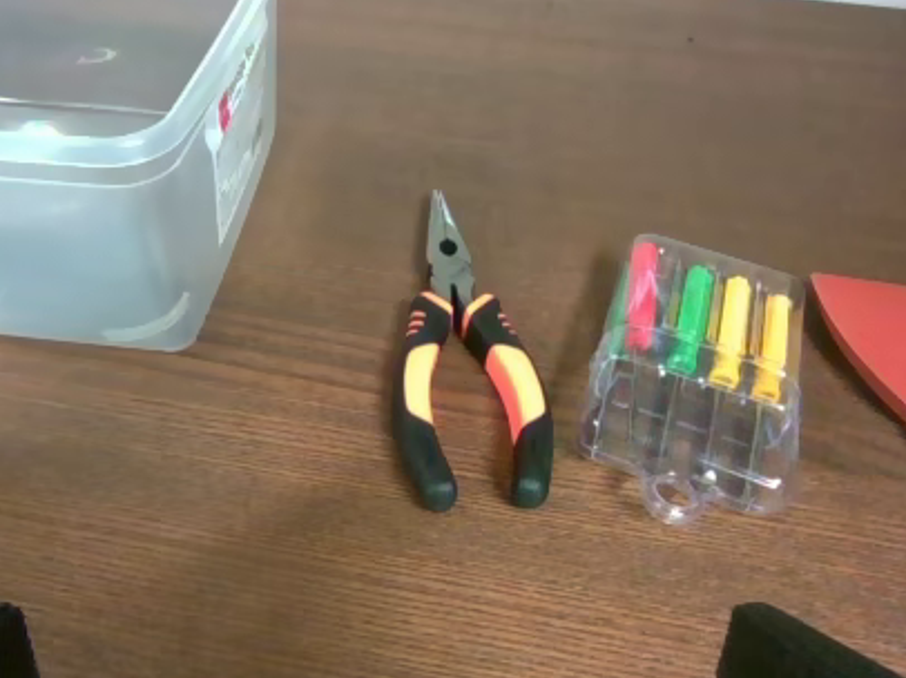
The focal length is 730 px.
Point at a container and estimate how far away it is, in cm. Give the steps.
Position in the image: (695, 391)
Edges: (593, 367), (800, 402)
Size in the image = √((800 - 593)² + (402 - 367)²) = 210 px
True size ≈ 7.3 cm
Distance from the camera = focal length · true size / size in the image = 730 · 7.3 / 210 = 25.4 cm
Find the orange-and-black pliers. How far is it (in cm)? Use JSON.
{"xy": [447, 308], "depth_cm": 28.3}
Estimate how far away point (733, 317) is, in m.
0.28
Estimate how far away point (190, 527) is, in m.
0.24
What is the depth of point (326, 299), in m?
0.30
